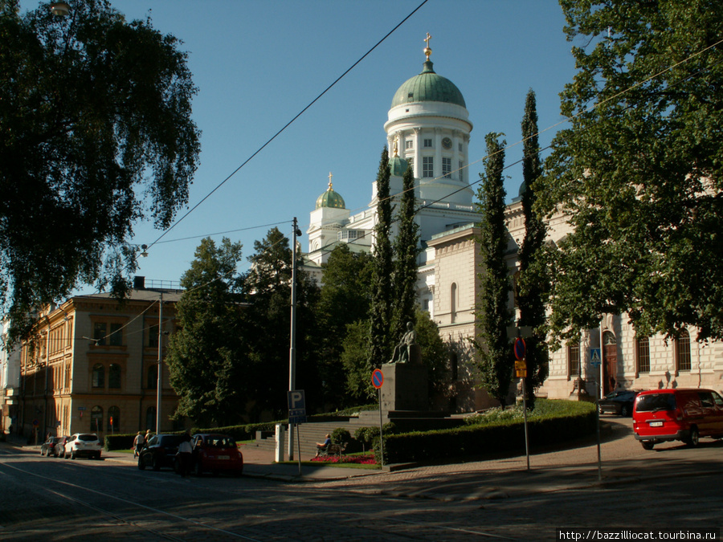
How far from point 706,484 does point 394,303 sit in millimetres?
29738

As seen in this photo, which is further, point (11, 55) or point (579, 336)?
point (579, 336)

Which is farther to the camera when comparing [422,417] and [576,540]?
[422,417]

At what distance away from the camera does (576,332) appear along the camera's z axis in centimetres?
2320

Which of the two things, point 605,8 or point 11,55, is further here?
point 605,8

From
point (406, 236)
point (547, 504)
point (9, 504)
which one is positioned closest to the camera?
point (547, 504)

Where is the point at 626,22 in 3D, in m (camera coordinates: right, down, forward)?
(8.06, -7.55, 22.23)

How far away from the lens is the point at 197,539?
9969 mm

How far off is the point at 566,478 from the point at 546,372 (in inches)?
808

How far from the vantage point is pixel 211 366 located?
159 ft

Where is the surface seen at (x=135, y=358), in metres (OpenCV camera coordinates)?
(-19.05, 7.38, 61.56)

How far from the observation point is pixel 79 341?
195ft

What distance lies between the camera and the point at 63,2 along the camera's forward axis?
1355cm

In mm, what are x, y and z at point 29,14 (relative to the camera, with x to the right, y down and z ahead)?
(-6340, -4906, 13945)

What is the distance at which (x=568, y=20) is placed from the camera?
2373 centimetres

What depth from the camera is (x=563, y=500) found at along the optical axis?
13352 millimetres

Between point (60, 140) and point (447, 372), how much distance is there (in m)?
35.2

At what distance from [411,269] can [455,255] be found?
291 inches

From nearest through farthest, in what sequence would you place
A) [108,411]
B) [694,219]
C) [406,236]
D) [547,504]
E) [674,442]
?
[547,504] → [694,219] → [674,442] → [406,236] → [108,411]

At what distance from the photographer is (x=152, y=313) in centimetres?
6247

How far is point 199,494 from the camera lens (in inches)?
645

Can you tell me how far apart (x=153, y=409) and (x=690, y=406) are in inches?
1961

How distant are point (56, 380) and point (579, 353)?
4699cm
